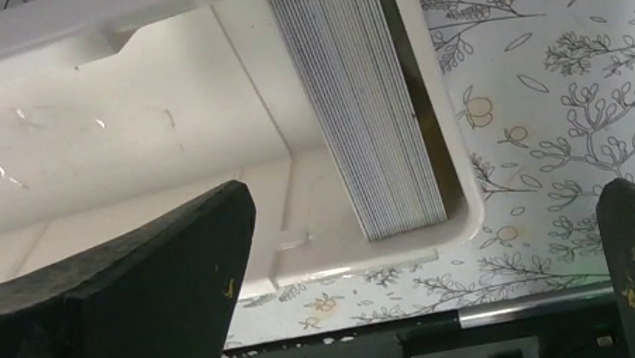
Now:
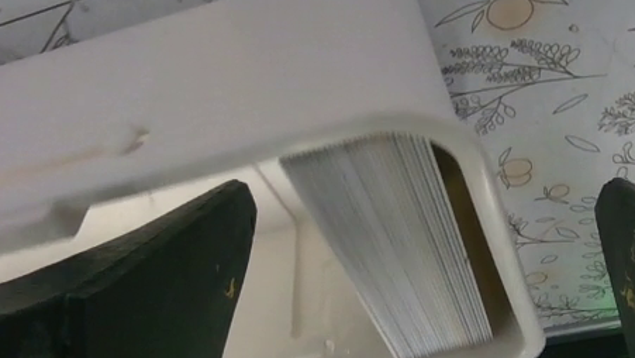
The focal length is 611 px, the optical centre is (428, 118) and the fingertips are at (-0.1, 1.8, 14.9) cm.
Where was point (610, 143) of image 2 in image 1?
[557, 83]
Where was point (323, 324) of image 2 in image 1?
[307, 221]
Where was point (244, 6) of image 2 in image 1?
out of view
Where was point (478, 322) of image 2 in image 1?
[433, 202]
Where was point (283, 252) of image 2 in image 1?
[279, 173]
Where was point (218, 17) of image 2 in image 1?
out of view
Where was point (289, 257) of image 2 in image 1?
[284, 176]
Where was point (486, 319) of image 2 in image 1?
[441, 201]
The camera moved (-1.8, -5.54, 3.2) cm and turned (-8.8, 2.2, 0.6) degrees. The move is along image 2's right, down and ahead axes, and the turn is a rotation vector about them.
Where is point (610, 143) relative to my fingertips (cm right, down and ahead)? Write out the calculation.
Match in image 1: (557, 83)
Lens distortion: small
With the camera's turn undone = (557, 83) rotated by (8.8, -2.2, -0.6) degrees = (534, -13)
Parallax in y = -13 - 143 = -156 px
Pixels from centre = -13 - 118 = -131 px
Depth = (focal length * move down - pixels from centre * move ahead) / parallax = (611 * (-5.54) - (-131) * 3.2) / (-156) = (-3384.94 - (-419.2)) / (-156) = -2965.74 / (-156) = 19.0 cm
Right of the camera = (x - centre x) * depth / focal length = (610 - 428) * 19.0 / 611 = 5.7 cm
Down from the camera = (y - centre y) * depth / focal length = (143 - 118) * 19.0 / 611 = 0.8 cm
Offset = (right, down, depth) - fingertips = (5.7, 0.8, 19.0) - (-0.1, 1.8, 14.9) = (5.8, -1.0, 4.1) cm
Is that point where the fingertips would close? no
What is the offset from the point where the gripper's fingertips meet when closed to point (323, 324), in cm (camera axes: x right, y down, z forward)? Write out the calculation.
Match in image 1: (307, 221)
Lens distortion: small
With the camera's turn undone = (307, 221) rotated by (8.8, -2.2, -0.6) degrees = (285, 128)
Parallax in y = 128 - 324 = -196 px
Pixels from centre = 128 - 118 = 10 px
Depth = (focal length * move down - pixels from centre * move ahead) / parallax = (611 * (-5.54) - 10 * 3.2) / (-196) = (-3384.94 - 32) / (-196) = -3416.94 / (-196) = 17.4 cm
Right of the camera = (x - centre x) * depth / focal length = (323 - 428) * 17.4 / 611 = -3.0 cm
Down from the camera = (y - centre y) * depth / focal length = (324 - 118) * 17.4 / 611 = 5.9 cm
Offset = (right, down, depth) - fingertips = (-3.0, 5.9, 17.4) - (-0.1, 1.8, 14.9) = (-2.9, 4.1, 2.5) cm
Is that point where the fingertips would close? no
